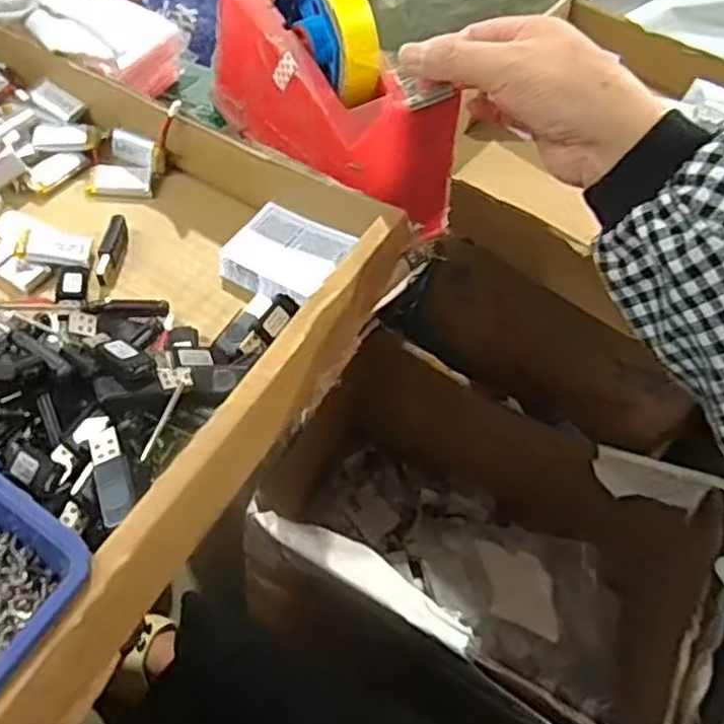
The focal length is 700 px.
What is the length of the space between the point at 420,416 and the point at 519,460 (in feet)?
0.505

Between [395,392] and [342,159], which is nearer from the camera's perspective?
[342,159]

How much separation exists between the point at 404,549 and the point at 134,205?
69.8 centimetres

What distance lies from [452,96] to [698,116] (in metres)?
0.506

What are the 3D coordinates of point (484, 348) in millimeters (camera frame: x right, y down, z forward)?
(148, -24, 921)

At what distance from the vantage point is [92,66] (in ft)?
1.373

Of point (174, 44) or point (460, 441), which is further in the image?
point (460, 441)

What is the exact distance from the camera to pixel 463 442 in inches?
38.49

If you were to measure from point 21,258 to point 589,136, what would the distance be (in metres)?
0.302

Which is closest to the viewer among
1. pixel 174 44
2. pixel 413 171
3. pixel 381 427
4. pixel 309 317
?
pixel 309 317

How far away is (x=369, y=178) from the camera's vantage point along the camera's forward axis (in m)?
0.385

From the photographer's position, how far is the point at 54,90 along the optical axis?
44.0cm

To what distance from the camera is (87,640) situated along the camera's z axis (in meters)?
0.258

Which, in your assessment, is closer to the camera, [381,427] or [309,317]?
[309,317]

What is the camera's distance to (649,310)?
0.336 metres

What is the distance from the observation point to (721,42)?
110.6cm

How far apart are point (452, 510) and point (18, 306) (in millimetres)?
782

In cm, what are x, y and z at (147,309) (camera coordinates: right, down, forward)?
(-11.6, -2.9, 36.7)

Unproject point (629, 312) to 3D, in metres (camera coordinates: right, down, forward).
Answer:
(0.121, -0.026, 0.345)

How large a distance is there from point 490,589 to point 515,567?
0.082 m

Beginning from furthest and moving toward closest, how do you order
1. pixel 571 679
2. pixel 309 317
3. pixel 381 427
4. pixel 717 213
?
pixel 381 427, pixel 571 679, pixel 309 317, pixel 717 213

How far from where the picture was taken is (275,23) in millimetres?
393

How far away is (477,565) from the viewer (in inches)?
38.30
